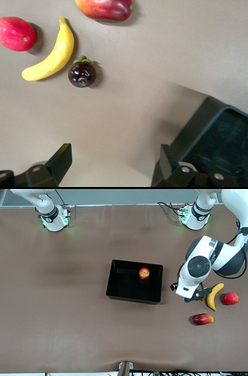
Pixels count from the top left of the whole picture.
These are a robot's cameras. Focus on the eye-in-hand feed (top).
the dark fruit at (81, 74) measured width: 2.3 inches
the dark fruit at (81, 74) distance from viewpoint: 12.6 inches
